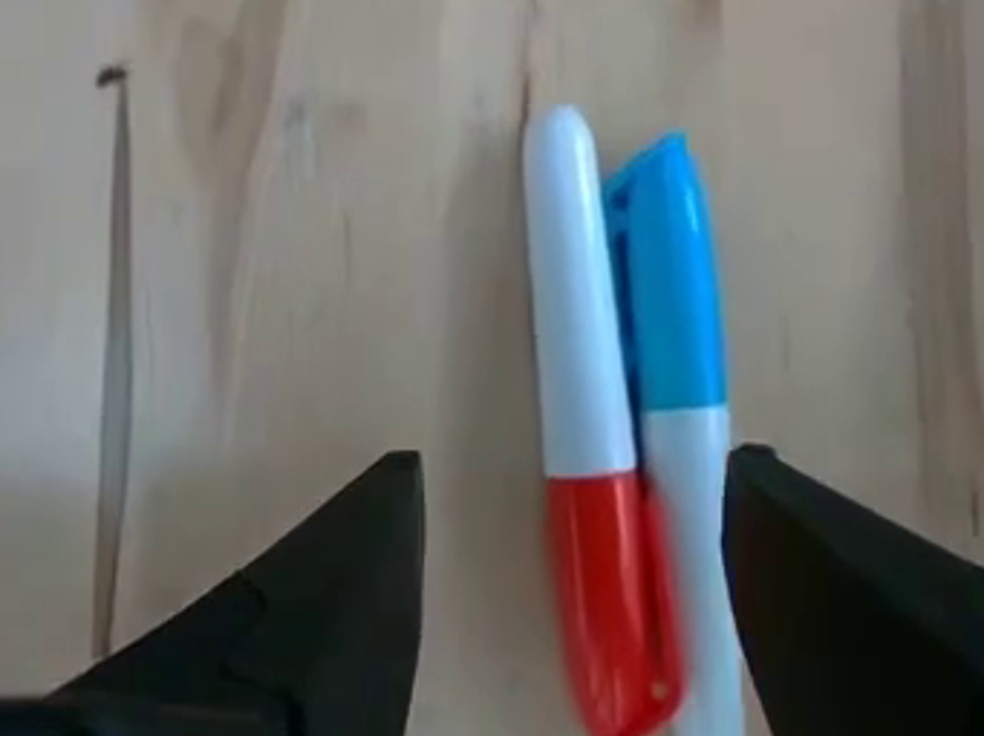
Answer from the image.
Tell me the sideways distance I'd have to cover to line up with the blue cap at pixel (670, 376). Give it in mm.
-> right 12 millimeters
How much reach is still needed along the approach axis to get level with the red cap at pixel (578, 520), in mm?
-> 14 millimeters
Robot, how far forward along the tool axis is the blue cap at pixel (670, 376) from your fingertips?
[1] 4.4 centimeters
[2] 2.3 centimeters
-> [2] 2.3 centimeters
